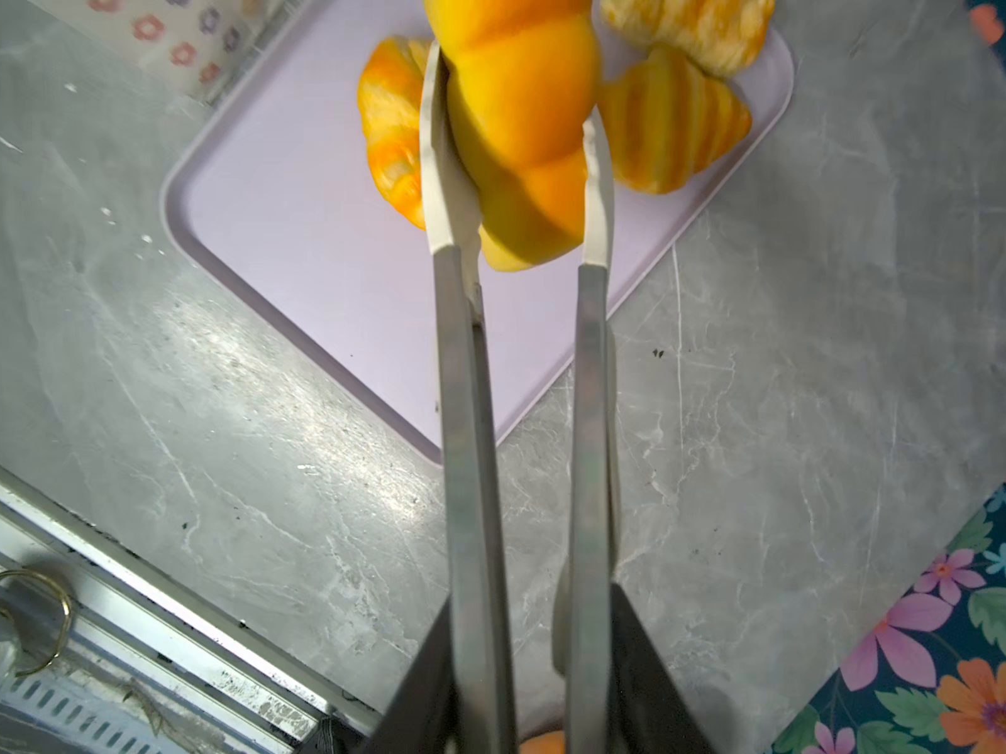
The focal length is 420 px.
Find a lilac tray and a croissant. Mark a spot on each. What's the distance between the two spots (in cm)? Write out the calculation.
Lilac tray: at (276, 210), depth ≈ 28.6 cm
Croissant: at (674, 116), depth ≈ 26.2 cm
Gap in the image plane ≈ 26.5 cm
Depth gap = 28.6 − 26.2 = 2.4 cm
Straight-line distance = √(gap in the image plane² + depth gap²) = √(26.5² + 2.4²) = 26.6 cm
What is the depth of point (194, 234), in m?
0.283
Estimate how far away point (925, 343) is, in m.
0.366
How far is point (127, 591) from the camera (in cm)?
31.7
